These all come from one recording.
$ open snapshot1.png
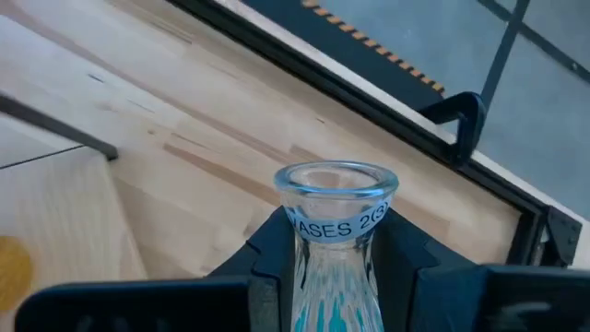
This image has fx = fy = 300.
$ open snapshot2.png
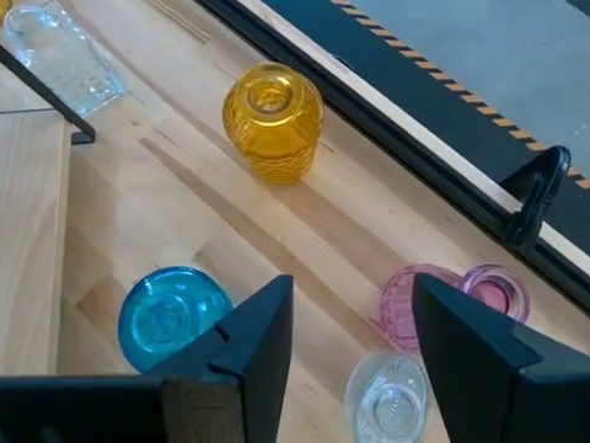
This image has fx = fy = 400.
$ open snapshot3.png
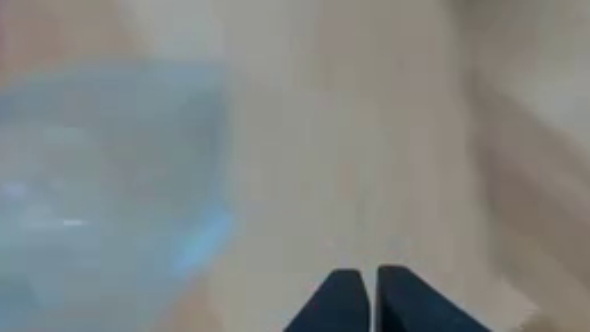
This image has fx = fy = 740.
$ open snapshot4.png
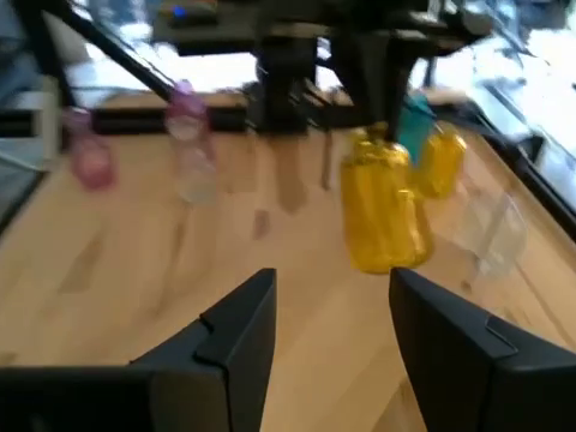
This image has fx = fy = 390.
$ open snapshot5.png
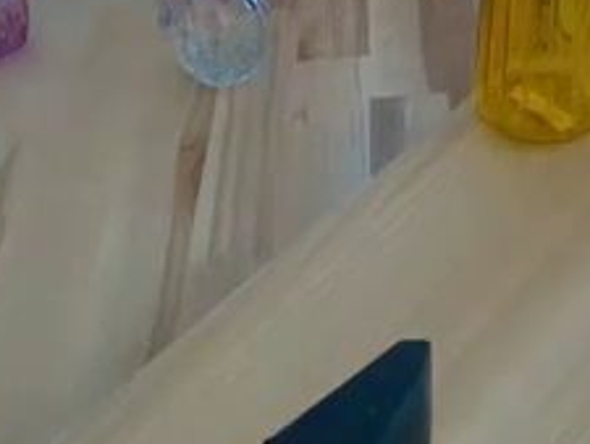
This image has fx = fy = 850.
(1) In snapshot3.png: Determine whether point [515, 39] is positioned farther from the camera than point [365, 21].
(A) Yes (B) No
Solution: A
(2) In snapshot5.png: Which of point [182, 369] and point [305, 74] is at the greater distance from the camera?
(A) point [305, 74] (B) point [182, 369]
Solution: A
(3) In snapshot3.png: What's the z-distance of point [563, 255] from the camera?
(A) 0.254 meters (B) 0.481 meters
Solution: A
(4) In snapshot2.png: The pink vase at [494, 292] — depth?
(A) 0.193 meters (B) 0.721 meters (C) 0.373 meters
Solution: A
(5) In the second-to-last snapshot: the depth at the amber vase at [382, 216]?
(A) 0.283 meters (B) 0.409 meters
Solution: A
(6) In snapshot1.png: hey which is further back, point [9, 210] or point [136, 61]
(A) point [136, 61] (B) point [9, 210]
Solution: A
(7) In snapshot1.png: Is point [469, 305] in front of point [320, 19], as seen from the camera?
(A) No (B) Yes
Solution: B
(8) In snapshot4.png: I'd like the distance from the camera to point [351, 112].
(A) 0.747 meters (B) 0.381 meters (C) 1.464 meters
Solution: A
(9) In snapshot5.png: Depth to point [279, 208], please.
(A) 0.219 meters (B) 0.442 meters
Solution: B
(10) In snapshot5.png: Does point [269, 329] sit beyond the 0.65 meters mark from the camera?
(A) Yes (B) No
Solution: B
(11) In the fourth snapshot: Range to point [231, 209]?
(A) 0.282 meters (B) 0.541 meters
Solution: B
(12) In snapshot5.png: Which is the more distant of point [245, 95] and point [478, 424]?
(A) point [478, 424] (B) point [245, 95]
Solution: B
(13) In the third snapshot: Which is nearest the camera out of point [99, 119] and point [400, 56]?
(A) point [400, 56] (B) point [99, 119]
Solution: A
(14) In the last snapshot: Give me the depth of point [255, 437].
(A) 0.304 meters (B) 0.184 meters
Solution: A
